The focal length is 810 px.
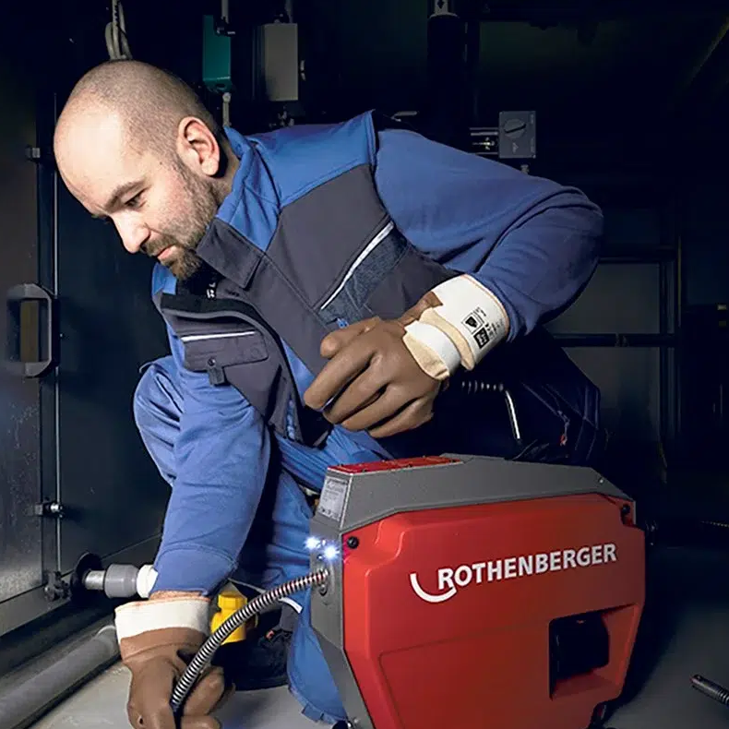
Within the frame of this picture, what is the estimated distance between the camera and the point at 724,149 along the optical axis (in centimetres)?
539

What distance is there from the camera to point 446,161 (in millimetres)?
1302

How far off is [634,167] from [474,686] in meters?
4.97

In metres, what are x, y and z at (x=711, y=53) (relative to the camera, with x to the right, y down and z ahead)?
(1.85, -1.66, 4.47)

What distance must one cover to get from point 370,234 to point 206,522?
0.53 meters

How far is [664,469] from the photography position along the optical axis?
207 inches

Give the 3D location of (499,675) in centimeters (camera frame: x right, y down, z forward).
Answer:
(18, 42, 109)

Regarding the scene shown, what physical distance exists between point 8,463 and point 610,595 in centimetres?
112

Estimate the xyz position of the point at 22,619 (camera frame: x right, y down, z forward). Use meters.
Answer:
(-0.68, 0.51, 1.58)

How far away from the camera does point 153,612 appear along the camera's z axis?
1.16m

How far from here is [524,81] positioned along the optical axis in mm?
5001

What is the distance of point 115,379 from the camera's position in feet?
6.63

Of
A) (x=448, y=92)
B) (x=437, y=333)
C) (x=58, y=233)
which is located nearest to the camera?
(x=437, y=333)

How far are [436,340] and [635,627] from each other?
23.2 inches

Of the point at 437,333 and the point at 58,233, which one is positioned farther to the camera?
the point at 58,233

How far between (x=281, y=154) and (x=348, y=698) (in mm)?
843

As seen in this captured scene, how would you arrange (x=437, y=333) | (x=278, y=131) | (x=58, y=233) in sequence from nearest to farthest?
(x=437, y=333) < (x=278, y=131) < (x=58, y=233)

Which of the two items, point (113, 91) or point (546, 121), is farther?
point (546, 121)

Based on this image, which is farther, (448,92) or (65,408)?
(448,92)

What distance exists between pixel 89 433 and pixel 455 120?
1508 millimetres

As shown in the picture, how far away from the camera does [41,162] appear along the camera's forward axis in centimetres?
167

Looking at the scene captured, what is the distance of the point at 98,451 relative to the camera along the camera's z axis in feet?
6.31

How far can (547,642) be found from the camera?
1.12 meters
